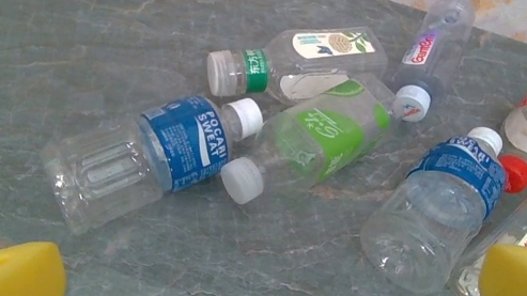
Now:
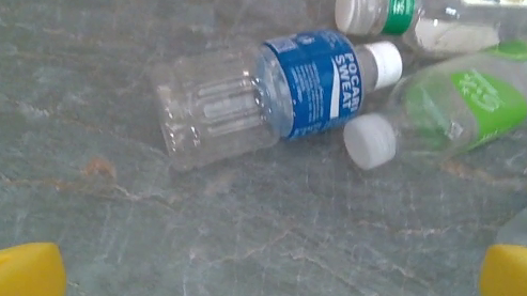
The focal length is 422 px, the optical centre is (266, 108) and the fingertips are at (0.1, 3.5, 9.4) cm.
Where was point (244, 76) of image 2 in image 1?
[121, 143]
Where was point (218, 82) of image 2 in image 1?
[99, 151]
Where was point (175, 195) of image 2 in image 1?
[78, 259]
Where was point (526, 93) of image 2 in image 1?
[358, 120]
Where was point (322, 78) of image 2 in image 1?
[188, 134]
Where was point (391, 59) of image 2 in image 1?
[251, 111]
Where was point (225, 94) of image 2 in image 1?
[105, 160]
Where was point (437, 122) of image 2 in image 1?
[291, 154]
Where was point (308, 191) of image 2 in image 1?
[200, 234]
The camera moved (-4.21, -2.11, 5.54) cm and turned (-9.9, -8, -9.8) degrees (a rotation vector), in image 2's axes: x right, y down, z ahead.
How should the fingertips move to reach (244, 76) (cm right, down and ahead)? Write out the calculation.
Same point in image 1: (121, 143)
Lens distortion: small
Corrected for the turn = (121, 143) rotated by (9.9, 8, 9.8) degrees = (186, 51)
Parallax in x = 186 - 244 = -58 px
Pixels from centre = 186 - 266 = -80 px
Depth = (focal length * move right - pixels from centre * move ahead) / parallax = (422 * (-4.21) - (-80) * 5.54) / (-58) = (-1776.62 - (-443.2)) / (-58) = -1333.42 / (-58) = 23.0 cm
Right of the camera = (x - centre x) * depth / focal length = (244 - 266) * 23.0 / 422 = -1.2 cm
Down from the camera = (y - centre y) * depth / focal length = (76 - 108) * 23.0 / 422 = -1.7 cm
Offset = (right, down, depth) - fingertips = (-1.2, -1.7, 23.0) - (0.1, 3.5, 9.4) = (-1.3, -5.2, 13.6) cm
Between the fingers? no
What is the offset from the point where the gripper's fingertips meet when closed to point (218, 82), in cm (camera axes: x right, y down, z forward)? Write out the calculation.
Same point in image 1: (99, 151)
Lens distortion: small
Corrected for the turn = (99, 151) rotated by (9.9, 8, 9.8) degrees = (165, 55)
Parallax in x = 165 - 218 = -53 px
Pixels from centre = 165 - 266 = -101 px
Depth = (focal length * move right - pixels from centre * move ahead) / parallax = (422 * (-4.21) - (-101) * 5.54) / (-53) = (-1776.62 - (-559.54)) / (-53) = -1217.08 / (-53) = 23.0 cm
Right of the camera = (x - centre x) * depth / focal length = (218 - 266) * 23.0 / 422 = -2.6 cm
Down from the camera = (y - centre y) * depth / focal length = (82 - 108) * 23.0 / 422 = -1.4 cm
Offset = (right, down, depth) - fingertips = (-2.6, -1.4, 23.0) - (0.1, 3.5, 9.4) = (-2.7, -4.9, 13.6) cm
Between the fingers? no
